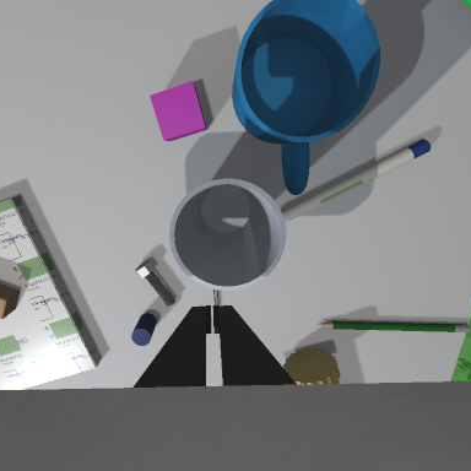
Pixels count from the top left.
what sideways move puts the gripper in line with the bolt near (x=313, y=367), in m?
0.093 m right
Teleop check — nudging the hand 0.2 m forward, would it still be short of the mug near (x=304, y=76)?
no
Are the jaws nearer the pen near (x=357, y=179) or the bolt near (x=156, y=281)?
the bolt
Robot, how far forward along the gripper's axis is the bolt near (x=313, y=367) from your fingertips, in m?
0.112 m
